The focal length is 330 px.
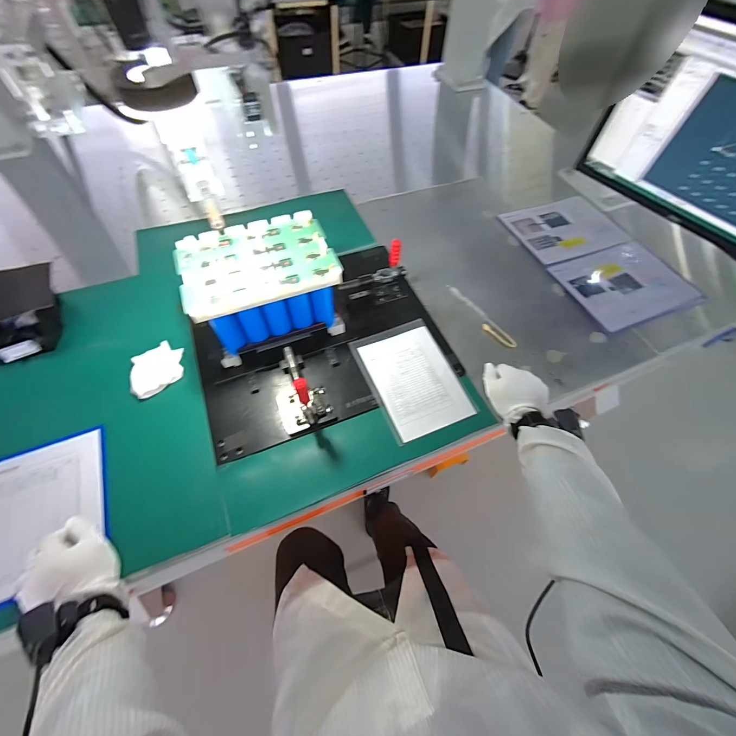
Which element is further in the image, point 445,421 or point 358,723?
point 445,421

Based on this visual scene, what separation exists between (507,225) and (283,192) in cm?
63.0

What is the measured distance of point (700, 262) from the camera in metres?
1.969

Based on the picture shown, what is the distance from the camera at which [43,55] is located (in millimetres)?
370

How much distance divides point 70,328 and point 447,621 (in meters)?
0.910

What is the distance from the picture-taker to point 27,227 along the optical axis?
43.64 inches

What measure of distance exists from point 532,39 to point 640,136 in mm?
823

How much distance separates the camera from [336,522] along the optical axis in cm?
114.2

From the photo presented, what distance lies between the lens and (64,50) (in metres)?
0.377

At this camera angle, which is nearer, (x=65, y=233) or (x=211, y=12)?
(x=211, y=12)

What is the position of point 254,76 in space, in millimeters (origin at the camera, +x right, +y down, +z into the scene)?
(-138, -358, 411)

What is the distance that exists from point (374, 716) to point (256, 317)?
1.757 feet

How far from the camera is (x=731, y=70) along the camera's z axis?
0.496 metres

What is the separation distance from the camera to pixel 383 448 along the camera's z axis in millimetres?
574

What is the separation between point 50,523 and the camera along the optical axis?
50.8 centimetres

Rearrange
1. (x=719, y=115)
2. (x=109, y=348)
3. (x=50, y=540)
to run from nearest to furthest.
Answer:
(x=50, y=540), (x=719, y=115), (x=109, y=348)

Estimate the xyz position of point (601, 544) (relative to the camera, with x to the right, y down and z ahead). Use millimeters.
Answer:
(226, 170, 318)

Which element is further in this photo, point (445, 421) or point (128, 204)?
point (128, 204)

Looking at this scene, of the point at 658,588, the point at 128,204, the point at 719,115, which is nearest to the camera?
the point at 658,588

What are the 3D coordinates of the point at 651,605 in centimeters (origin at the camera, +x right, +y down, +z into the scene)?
(22.3, 18.6, 25.8)

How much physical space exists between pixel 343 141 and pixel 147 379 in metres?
0.933

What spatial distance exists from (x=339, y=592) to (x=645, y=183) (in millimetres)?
951

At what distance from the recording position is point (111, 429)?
2.517ft
